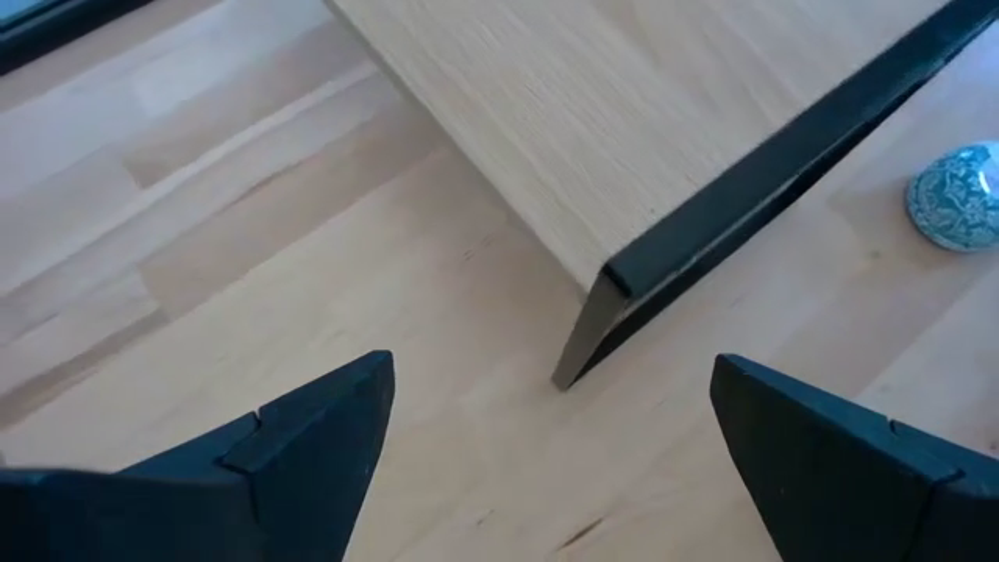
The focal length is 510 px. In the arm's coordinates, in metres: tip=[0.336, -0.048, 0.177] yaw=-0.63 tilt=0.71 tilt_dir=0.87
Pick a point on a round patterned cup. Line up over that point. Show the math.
Round patterned cup: at (952, 197)
Spot straight below the gripper: (504, 435)
Error right in the picture ≈ 0.266 m
Error up in the picture ≈ 0.133 m
Picture right, in the arm's axes = (cos(yaw), sin(yaw)) = (cos(-0.63), sin(-0.63)) = (0.808, -0.589)
Picture up, in the arm's axes = (-sin(yaw), cos(yaw)) = (0.589, 0.808)
Move = error right × picture right + error up × picture up = 0.266 × (0.808, -0.589) + 0.133 × (0.589, 0.808) = (0.293, -0.049) m
Target = tip + move = (0.336, -0.048) + (0.293, -0.049) = (0.629, -0.097) m
Length of the move = √(0.293² + (-0.049)²) = 0.297 m
Lined up to begin with (within 0.02 m)? 0.297 ≥ 0.02, so no
